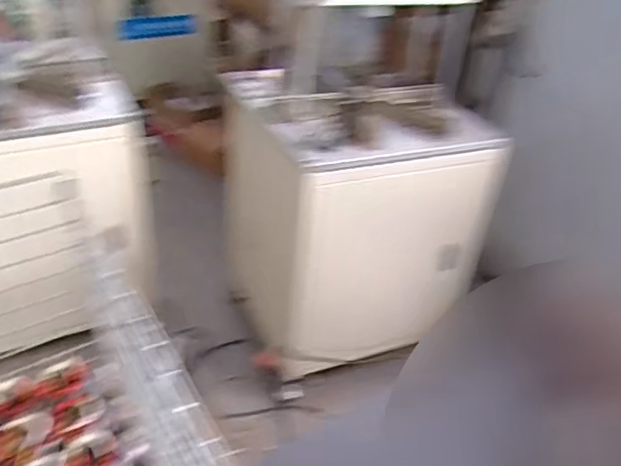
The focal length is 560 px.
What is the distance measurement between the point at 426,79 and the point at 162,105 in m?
1.481

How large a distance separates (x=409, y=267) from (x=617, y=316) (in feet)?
2.312

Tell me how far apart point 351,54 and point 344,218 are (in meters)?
0.660

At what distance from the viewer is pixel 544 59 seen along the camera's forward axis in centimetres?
171.6

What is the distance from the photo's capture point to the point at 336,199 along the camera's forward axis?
1264 millimetres

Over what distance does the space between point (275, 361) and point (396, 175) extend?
0.603 meters

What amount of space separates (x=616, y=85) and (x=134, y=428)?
1534 mm

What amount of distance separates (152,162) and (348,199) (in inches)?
21.63

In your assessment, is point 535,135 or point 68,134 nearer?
point 68,134

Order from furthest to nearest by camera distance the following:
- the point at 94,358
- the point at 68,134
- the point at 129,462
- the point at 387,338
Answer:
1. the point at 387,338
2. the point at 68,134
3. the point at 94,358
4. the point at 129,462

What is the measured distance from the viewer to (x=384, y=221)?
1389mm

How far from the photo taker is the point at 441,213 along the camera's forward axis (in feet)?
4.759

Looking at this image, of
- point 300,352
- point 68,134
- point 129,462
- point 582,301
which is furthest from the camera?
point 582,301

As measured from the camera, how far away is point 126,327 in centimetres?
119.4

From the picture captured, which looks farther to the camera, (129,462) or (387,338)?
(387,338)

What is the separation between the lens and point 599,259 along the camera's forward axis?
5.759 feet

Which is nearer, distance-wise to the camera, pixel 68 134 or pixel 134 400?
pixel 134 400

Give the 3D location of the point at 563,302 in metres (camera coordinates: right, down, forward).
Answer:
(0.845, 0.232, 1.885)

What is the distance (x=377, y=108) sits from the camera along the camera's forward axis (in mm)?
1398

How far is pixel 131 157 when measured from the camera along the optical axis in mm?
1400

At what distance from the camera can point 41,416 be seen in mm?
1009

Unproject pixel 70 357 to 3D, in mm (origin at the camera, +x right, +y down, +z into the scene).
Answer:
(-482, 249, 1132)

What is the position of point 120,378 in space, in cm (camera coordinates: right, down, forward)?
(-38.6, 29.6, 114.9)
